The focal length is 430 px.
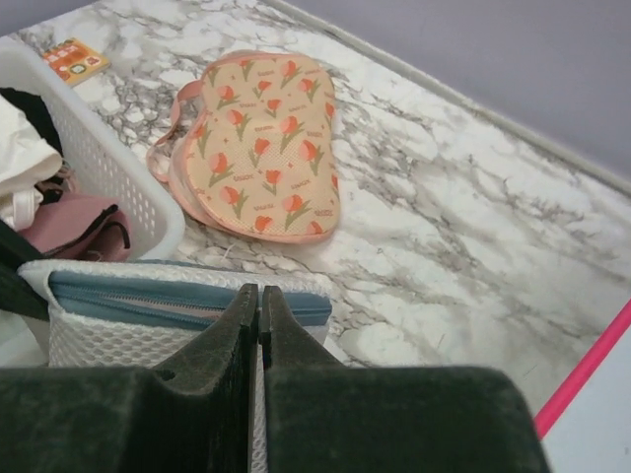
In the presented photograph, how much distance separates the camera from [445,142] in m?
0.579

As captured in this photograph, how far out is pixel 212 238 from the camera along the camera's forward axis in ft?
1.458

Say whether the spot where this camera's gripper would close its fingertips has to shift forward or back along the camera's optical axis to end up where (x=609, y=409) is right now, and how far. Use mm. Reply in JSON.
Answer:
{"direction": "forward", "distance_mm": 62}

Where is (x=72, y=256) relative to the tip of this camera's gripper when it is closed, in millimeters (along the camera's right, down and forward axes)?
(-178, -3, 181)

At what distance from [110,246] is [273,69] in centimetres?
36.4

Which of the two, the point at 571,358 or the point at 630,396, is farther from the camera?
the point at 571,358

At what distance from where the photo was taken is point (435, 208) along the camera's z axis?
507 mm

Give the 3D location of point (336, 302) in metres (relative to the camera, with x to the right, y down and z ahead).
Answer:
(0.019, 0.064, 0.419)

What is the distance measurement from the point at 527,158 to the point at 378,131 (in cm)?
19.7

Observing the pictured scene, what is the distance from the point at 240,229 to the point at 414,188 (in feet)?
0.734

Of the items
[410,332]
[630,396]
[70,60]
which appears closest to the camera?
[630,396]

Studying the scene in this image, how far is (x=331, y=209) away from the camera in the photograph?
1.512 ft

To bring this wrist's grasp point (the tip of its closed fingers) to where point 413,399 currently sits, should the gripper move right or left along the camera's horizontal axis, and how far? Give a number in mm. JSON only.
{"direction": "right", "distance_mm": 27}

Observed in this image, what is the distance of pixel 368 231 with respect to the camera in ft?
1.560

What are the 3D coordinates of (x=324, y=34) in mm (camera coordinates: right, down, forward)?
(14, -333, 708)

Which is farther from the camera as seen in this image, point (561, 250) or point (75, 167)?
point (561, 250)

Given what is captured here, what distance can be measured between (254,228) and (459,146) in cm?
31.4

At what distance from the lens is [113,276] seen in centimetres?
13.9

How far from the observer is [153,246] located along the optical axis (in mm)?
322

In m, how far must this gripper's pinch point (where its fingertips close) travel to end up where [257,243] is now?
0.303

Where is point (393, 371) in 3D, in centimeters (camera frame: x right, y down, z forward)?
(0.6, 1.1, 3.5)

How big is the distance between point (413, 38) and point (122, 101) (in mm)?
436

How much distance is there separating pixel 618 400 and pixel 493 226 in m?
0.306

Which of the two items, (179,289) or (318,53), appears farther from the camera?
(318,53)

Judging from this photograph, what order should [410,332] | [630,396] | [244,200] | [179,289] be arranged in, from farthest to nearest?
[244,200] → [410,332] → [630,396] → [179,289]

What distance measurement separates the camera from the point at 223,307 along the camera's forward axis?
14.5 centimetres

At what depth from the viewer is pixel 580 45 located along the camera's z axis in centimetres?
53.3
